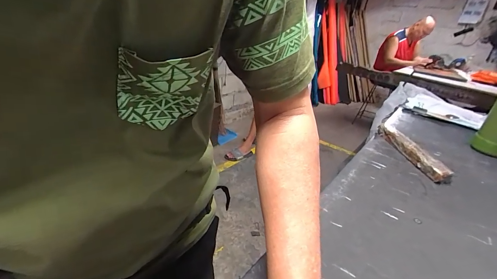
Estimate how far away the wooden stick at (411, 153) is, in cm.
68.3
